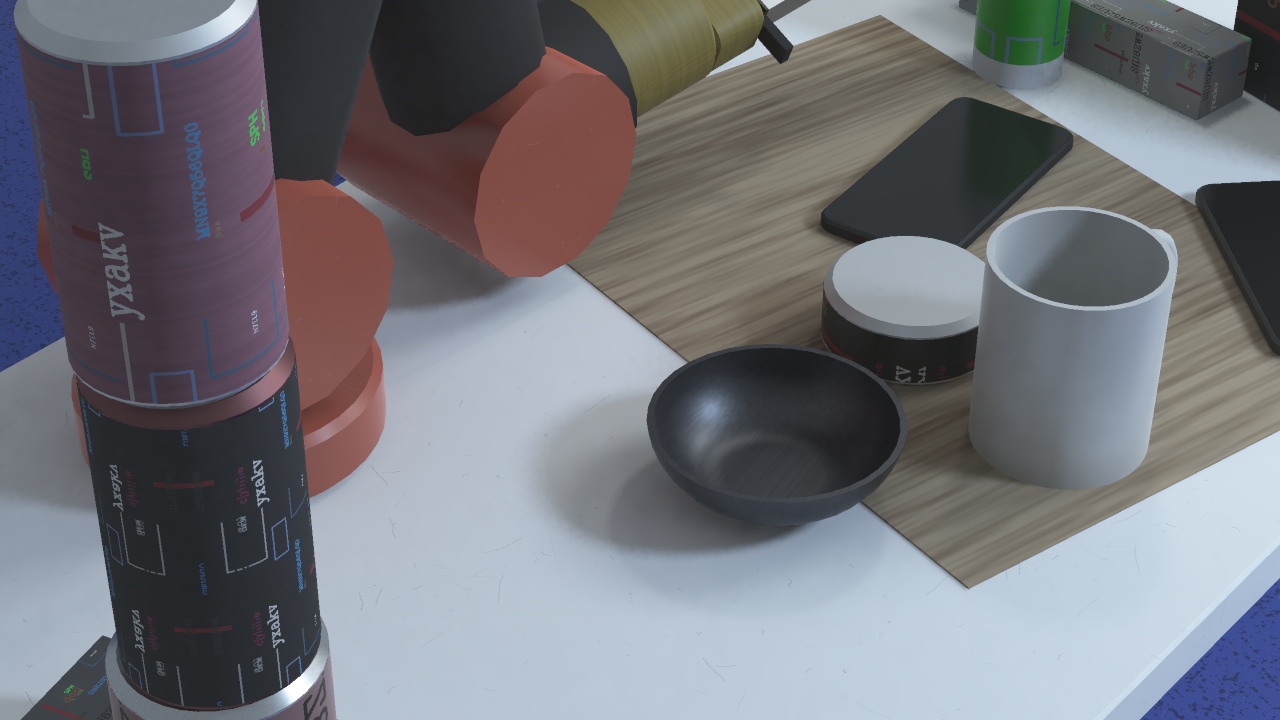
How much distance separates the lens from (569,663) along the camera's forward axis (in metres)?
1.037

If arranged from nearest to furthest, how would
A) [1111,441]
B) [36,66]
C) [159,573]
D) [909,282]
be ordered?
[36,66] < [159,573] < [1111,441] < [909,282]

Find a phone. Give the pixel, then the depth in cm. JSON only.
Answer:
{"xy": [950, 176], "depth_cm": 132.8}

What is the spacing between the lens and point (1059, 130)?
1.367 meters

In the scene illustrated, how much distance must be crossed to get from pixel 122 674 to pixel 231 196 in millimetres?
199

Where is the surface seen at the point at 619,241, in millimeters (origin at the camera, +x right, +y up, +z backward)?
(-11, 61, -1291)

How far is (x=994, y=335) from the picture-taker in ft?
3.633

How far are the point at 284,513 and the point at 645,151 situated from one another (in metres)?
0.620

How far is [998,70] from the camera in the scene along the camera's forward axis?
1.418 m

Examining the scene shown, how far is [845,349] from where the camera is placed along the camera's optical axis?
46.96 inches

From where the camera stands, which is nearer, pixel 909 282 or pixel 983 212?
pixel 909 282

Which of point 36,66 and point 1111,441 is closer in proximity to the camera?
point 36,66

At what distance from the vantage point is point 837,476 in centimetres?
112.9

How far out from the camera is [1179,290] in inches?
49.51

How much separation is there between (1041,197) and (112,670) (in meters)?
0.661

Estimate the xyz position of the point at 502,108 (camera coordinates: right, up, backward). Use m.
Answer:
(-0.064, 0.118, -1.172)

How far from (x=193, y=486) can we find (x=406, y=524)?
1.192 feet

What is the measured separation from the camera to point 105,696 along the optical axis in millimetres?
970
